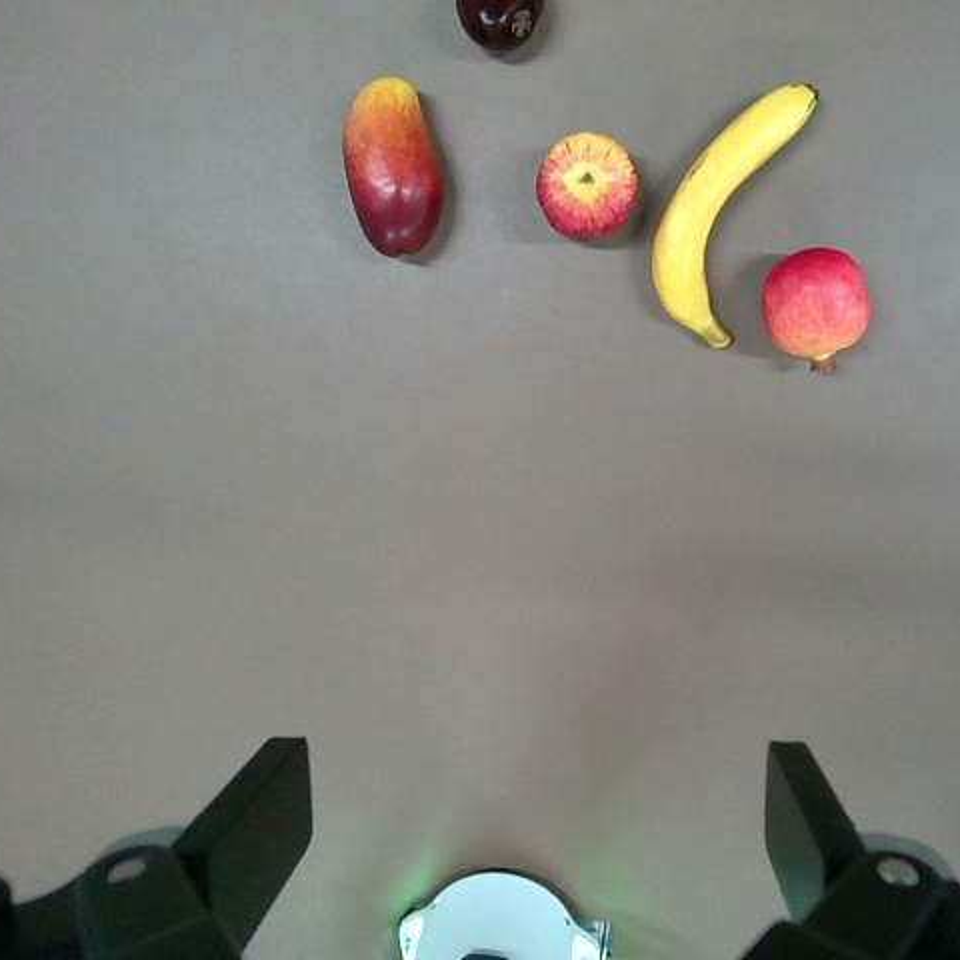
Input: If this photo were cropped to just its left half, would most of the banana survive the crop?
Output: No
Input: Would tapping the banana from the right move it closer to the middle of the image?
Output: Yes
